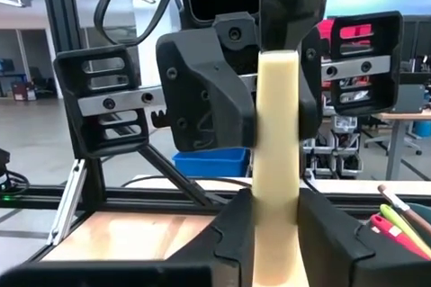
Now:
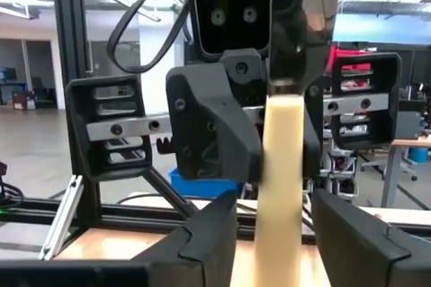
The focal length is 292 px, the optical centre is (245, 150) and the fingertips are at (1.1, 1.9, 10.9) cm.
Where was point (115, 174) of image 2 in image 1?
[111, 149]
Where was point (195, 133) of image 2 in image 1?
[189, 103]
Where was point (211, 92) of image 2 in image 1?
[203, 58]
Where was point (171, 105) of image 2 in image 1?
[163, 75]
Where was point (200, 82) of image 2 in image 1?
[191, 48]
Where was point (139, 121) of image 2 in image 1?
[132, 94]
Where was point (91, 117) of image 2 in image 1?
[82, 92]
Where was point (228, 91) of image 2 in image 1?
[221, 57]
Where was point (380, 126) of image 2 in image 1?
[381, 91]
